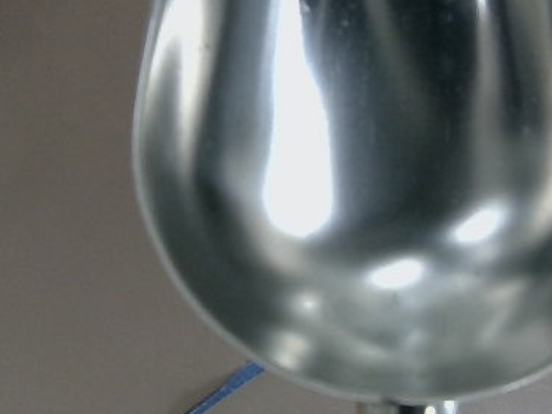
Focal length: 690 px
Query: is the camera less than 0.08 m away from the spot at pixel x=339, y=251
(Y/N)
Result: N
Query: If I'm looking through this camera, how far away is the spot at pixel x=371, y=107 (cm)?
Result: about 14.0 cm
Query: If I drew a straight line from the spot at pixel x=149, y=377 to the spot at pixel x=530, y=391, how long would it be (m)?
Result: about 0.244 m
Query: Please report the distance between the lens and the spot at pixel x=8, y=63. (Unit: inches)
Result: about 14.4 in
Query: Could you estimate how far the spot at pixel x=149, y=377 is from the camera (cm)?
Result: about 40.7 cm
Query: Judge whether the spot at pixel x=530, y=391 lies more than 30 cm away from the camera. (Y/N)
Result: Y
